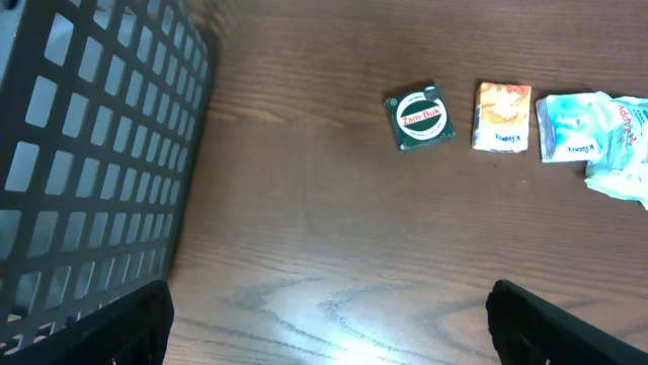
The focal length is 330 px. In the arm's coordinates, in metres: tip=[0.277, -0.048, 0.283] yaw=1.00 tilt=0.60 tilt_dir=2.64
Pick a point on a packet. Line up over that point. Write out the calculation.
Packet: pixel (500, 133)
Spot straight below the gripper: (336, 249)
Offset right in the image: about 0.181 m
Offset up in the image: about 0.129 m
Image right, in the arm's axes = (cos(yaw), sin(yaw)) = (cos(1.00), sin(1.00)) = (0.540, 0.841)
Image up, in the arm's axes = (-sin(yaw), cos(yaw)) = (-0.841, 0.540)
Move = offset right * image right + offset up * image up = 0.181 * (0.540, 0.841) + 0.129 * (-0.841, 0.540) = (-0.011, 0.222) m
Target = tip + move = (0.277, -0.048) + (-0.011, 0.222) = (0.266, 0.174) m
Length of the move = sqrt((-0.011)^2 + 0.222^2) = 0.222 m
Lined up to begin with (within 0.02 m)? 0.222 >= 0.02, so no
